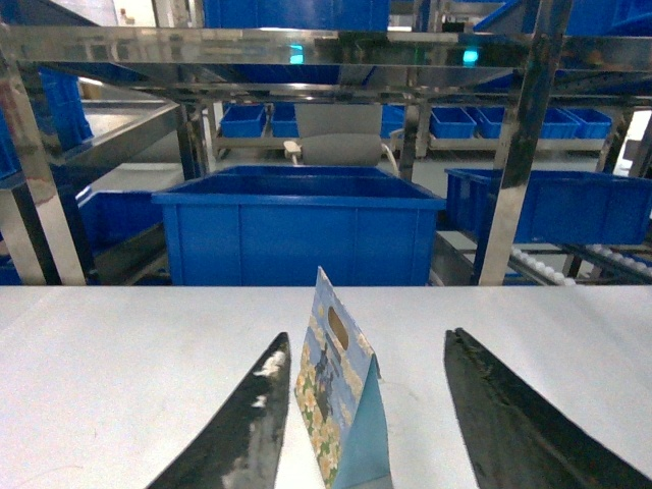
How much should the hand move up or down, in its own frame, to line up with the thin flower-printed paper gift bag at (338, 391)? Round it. Shift 20 centimetres down.
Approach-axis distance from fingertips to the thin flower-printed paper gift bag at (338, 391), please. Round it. Looks like 16 centimetres.
